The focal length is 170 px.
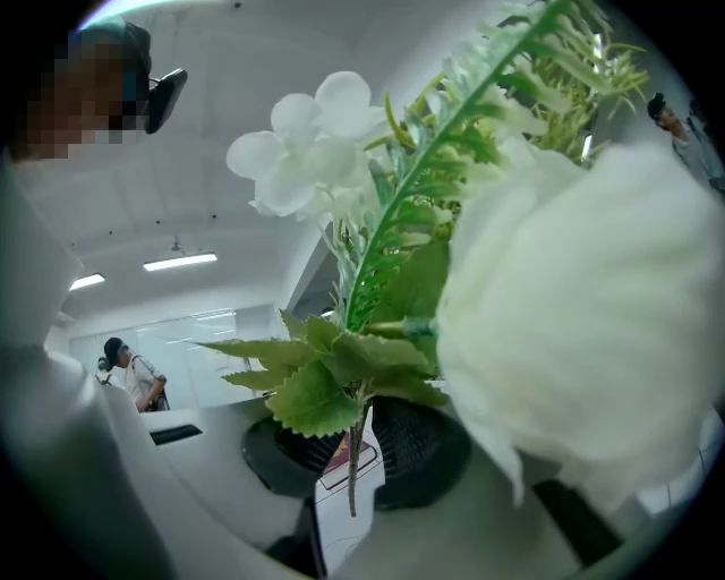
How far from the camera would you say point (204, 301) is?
2.583 metres

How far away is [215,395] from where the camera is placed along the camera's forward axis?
227.0 centimetres

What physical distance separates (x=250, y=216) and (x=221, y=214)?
20.15 inches

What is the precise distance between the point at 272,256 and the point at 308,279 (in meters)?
1.431

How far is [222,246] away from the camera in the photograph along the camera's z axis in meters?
2.624

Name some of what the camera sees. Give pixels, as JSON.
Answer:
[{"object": "thin stem", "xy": [352, 460]}]

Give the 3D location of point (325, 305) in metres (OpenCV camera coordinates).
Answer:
(-1.107, 0.380, 5.152)

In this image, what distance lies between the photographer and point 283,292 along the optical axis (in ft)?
11.151

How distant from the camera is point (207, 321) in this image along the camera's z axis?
2639 millimetres

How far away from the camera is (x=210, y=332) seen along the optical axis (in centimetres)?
260.8

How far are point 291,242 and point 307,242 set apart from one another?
2.289 ft

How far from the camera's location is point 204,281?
2.568 m

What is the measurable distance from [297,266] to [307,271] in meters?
0.288

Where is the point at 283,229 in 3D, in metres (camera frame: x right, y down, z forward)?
(-1.357, -1.105, 2.725)

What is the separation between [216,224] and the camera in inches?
92.23
